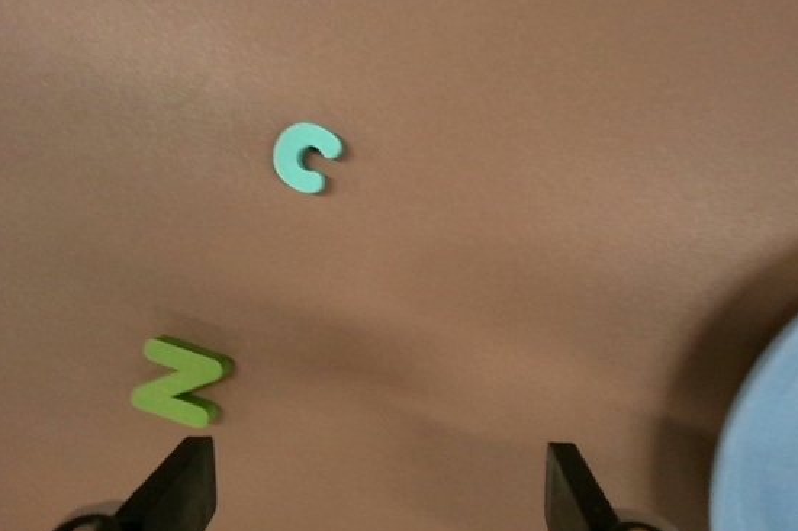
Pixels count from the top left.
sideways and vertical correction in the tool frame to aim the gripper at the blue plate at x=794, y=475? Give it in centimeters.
right: 15.8, down: 2.8
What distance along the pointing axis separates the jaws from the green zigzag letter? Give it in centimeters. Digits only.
5.4
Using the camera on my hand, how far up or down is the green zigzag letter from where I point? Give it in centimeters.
up: 0.2
